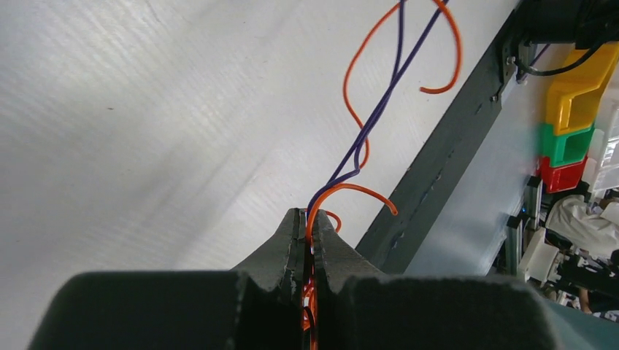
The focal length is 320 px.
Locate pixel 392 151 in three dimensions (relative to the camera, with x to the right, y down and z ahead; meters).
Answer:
(0.077, -0.026, 0.310)

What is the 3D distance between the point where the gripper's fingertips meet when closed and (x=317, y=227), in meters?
0.04

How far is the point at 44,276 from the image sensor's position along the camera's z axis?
144 mm

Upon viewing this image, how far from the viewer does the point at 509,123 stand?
0.54 metres

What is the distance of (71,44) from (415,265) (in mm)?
429

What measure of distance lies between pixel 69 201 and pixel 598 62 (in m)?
0.88

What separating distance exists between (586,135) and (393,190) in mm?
696

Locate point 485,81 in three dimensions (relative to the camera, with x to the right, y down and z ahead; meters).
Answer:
(0.229, -0.129, 0.418)

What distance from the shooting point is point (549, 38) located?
434mm

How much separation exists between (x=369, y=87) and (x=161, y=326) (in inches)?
10.02

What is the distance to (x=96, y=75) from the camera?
0.445 ft

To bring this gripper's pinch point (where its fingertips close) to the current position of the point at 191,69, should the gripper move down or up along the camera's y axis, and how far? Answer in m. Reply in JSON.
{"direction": "up", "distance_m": 0.074}

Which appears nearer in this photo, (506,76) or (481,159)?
(506,76)

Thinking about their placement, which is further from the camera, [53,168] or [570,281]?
[570,281]

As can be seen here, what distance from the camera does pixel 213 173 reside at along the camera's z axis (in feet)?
0.61

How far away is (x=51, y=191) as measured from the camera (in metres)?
0.14

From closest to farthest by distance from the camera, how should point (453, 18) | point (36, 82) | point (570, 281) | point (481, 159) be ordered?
point (36, 82) → point (453, 18) → point (481, 159) → point (570, 281)

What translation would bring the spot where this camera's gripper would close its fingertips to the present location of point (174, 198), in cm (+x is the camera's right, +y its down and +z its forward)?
(-7.6, -0.7, 2.6)

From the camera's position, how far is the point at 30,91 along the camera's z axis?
0.12 metres

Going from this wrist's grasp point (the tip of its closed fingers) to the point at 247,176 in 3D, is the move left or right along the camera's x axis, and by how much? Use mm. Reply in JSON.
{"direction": "left", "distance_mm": 41}

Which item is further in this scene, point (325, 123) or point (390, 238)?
point (390, 238)

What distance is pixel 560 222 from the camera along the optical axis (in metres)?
2.63

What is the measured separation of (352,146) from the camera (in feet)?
0.87

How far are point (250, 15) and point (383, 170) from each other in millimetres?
190

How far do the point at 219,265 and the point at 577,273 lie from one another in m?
1.12

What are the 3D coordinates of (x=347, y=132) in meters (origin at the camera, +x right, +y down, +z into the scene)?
(0.027, -0.037, 0.257)

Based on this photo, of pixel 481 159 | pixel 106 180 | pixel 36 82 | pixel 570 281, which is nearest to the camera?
pixel 36 82
